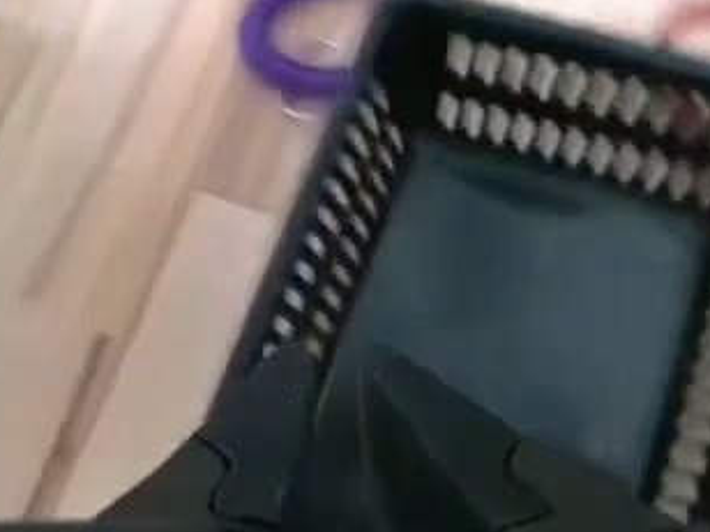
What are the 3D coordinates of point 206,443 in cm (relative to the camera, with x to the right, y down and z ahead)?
(-1.5, 1.8, 7.3)

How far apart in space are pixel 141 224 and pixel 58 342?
0.044 metres

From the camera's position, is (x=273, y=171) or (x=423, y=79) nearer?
(x=423, y=79)

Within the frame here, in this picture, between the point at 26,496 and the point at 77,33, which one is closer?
the point at 26,496

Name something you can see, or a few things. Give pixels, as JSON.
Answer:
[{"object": "black mesh tray", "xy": [586, 270]}]

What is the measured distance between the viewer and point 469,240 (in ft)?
0.715

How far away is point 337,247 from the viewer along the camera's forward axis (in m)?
0.190

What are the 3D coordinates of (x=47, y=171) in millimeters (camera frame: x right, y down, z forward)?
(-99, -30, 229)

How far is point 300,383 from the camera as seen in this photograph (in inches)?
3.53

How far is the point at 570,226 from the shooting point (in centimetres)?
21.7

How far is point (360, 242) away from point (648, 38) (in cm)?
10.5

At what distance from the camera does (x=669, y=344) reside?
0.211 metres

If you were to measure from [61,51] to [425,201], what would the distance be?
12.9cm

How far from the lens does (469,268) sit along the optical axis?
217 millimetres

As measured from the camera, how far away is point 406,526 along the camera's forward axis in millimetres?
77

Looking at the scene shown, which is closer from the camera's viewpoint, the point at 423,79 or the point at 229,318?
the point at 423,79

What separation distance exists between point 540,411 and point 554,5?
0.119 m

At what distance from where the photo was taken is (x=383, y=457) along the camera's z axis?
84mm
